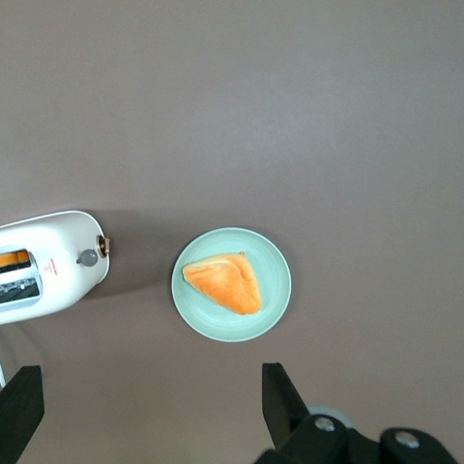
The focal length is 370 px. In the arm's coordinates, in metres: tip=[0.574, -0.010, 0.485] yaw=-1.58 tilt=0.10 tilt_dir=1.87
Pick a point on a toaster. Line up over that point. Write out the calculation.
Toaster: at (15, 272)
Where the gripper would land: (203, 218)
Error right in the image ≈ -0.254 m
Error up in the image ≈ -0.054 m
Image right, in the arm's axes = (cos(yaw), sin(yaw)) = (cos(-1.58), sin(-1.58)) = (-0.009, -1.000)
Image up, in the arm's axes = (-sin(yaw), cos(yaw)) = (1.000, -0.009)
Move = error right * image right + error up * image up = -0.254 * (-0.009, -1.000) + (-0.054) * (1.000, -0.009) = (-0.052, 0.254) m
New position = tip + move = (0.574, -0.010) + (-0.052, 0.254) = (0.522, 0.244) m
Length of the move = sqrt((-0.052)^2 + 0.254^2) = 0.259 m
Lined up already (within 0.02 m)? 0.259 >= 0.02, so no
